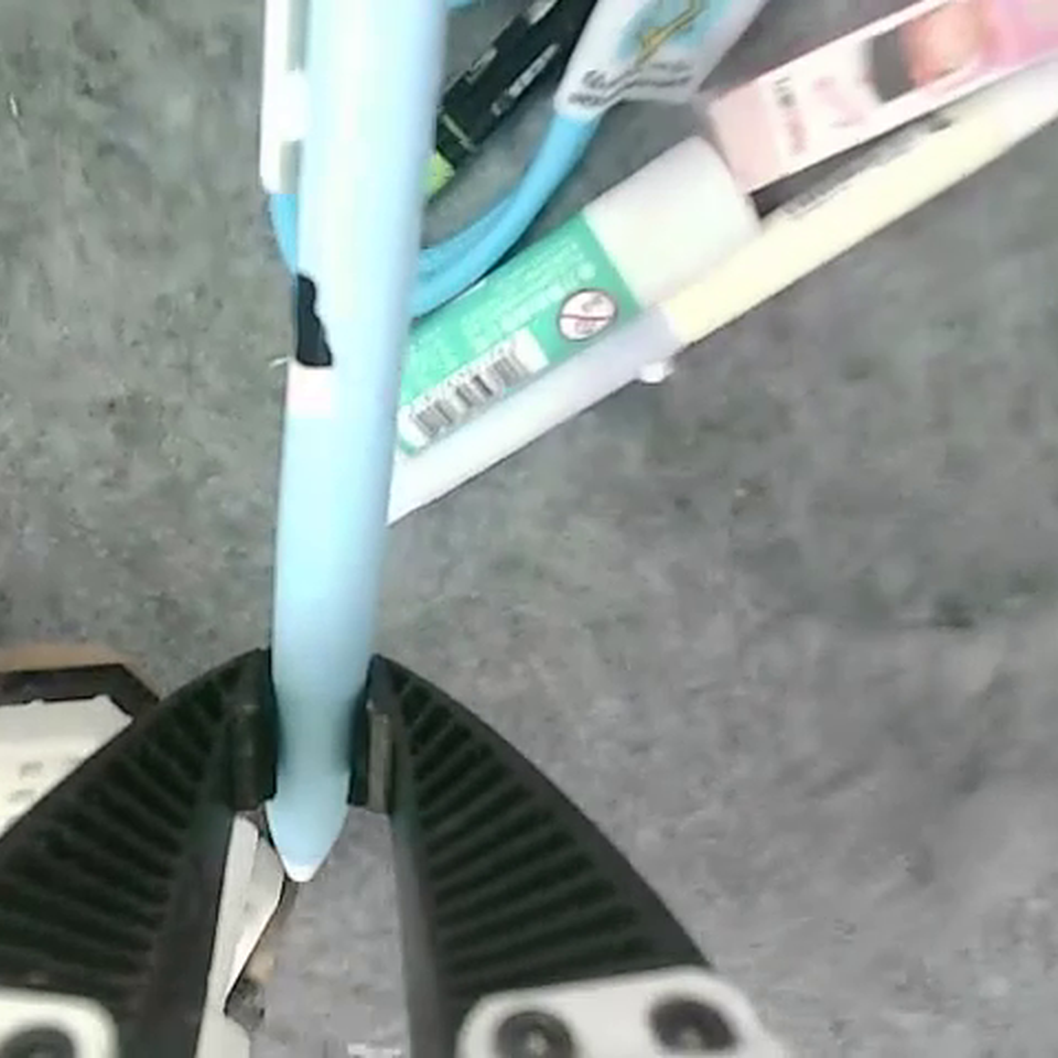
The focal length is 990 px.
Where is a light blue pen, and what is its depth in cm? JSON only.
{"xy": [369, 93], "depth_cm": 9.0}
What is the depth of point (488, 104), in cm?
16.4
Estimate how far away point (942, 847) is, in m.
0.23
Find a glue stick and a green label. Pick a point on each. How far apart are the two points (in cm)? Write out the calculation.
Glue stick: pixel (682, 214), depth: about 15.8 cm
Green label: pixel (534, 314), depth: about 16.5 cm
Offset in the image plane: about 2.6 cm
Depth offset = 16.5 - 15.8 = 0.7 cm
Straight-line distance = sqrt(offset in the image plane^2 + depth offset^2) = sqrt(2.6^2 + 0.7^2) = 2.7 cm
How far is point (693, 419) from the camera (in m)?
0.19
